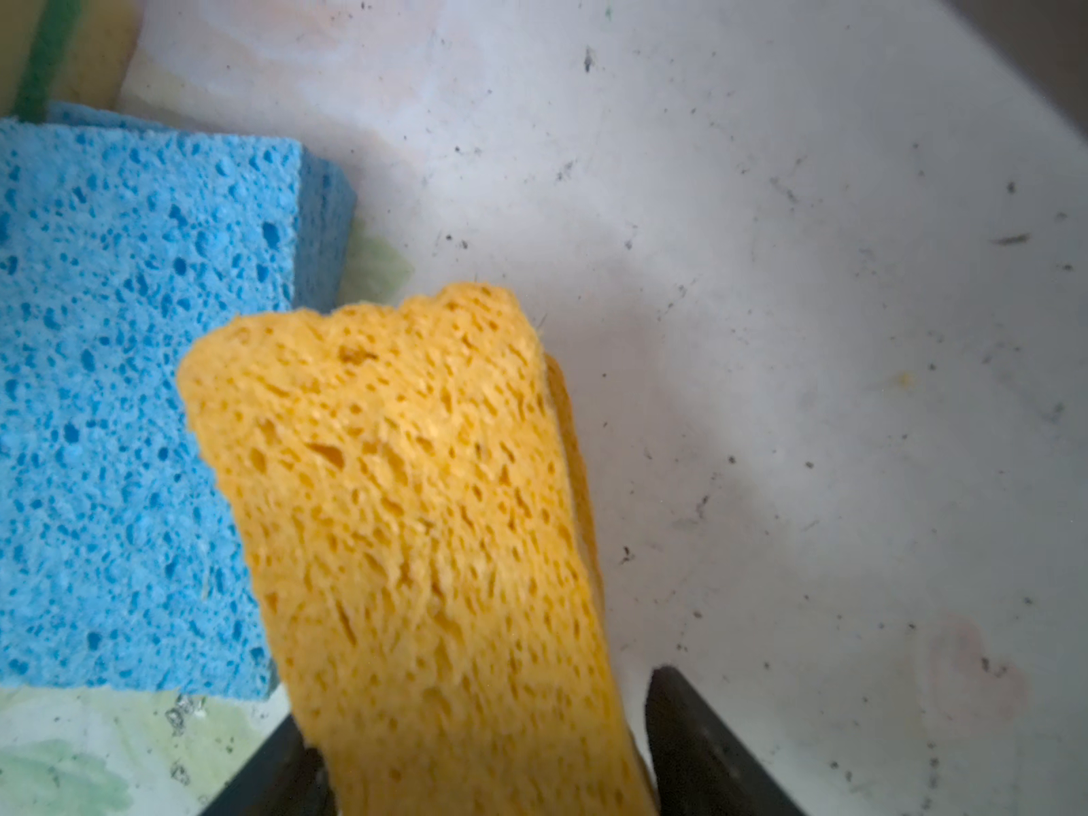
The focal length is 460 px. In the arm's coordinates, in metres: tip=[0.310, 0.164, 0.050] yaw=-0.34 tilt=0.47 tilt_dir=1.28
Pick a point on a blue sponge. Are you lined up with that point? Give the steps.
Blue sponge: pixel (134, 236)
Going straight down, the gripper lands at: (494, 694)
Gap right in the image ~ -0.082 m
Gap up in the image ~ 0.093 m
Image right, in the arm's axes = (cos(yaw), sin(yaw)) = (cos(-0.34), sin(-0.34)) = (0.943, -0.333)
Image up, in the arm's axes = (-sin(yaw), cos(yaw)) = (0.333, 0.943)
Move = gap right * image right + gap up * image up = -0.082 * (0.943, -0.333) + 0.093 * (0.333, 0.943) = (-0.046, 0.115) m
Target = tip + move = (0.310, 0.164) + (-0.046, 0.115) = (0.264, 0.279) m
Distance to move = sqrt((-0.046)**2 + 0.115**2) = 0.124 m
Lined up (within 0.02 m)? 0.124 >= 0.02, so no
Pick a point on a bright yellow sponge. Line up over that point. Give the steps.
Bright yellow sponge: pixel (387, 449)
Going straight down, the gripper lands at: (494, 694)
Gap right in the image ~ -0.016 m
Gap up in the image ~ 0.048 m
Image right, in the arm's axes = (cos(yaw), sin(yaw)) = (cos(-0.34), sin(-0.34)) = (0.943, -0.333)
Image up, in the arm's axes = (-sin(yaw), cos(yaw)) = (0.333, 0.943)
Move = gap right * image right + gap up * image up = -0.016 * (0.943, -0.333) + 0.048 * (0.333, 0.943) = (0.001, 0.051) m
Target = tip + move = (0.310, 0.164) + (0.001, 0.051) = (0.311, 0.215) m
Distance to move = sqrt(0.001**2 + 0.051**2) = 0.051 m
Lined up before the move (within 0.02 m)? 0.051 >= 0.02, so no
